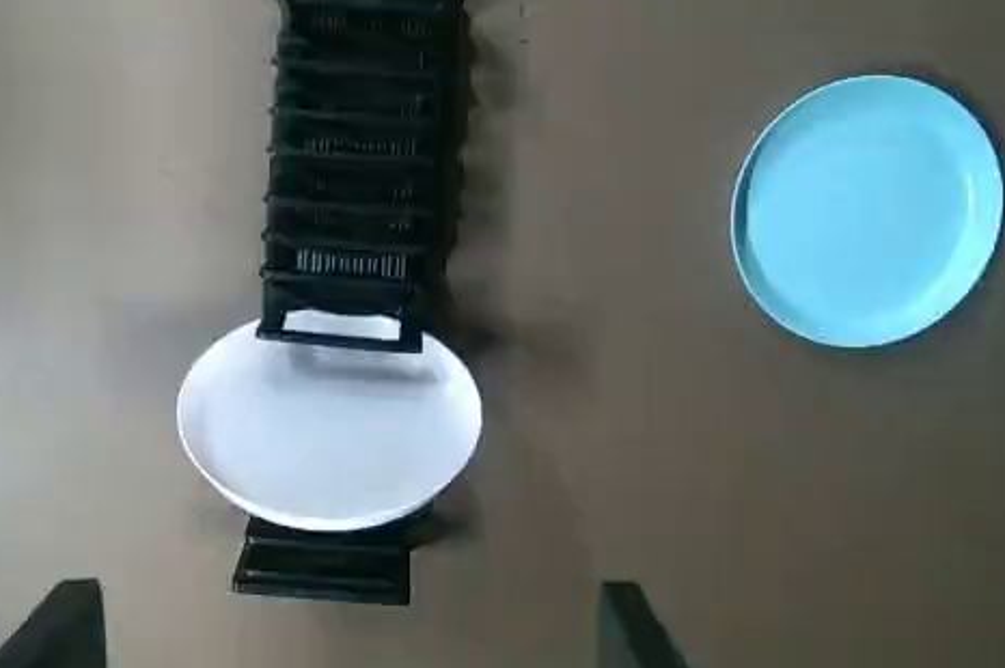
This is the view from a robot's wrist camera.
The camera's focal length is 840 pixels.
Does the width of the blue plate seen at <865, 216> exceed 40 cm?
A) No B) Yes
A
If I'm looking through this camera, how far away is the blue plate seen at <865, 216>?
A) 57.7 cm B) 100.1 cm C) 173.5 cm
A
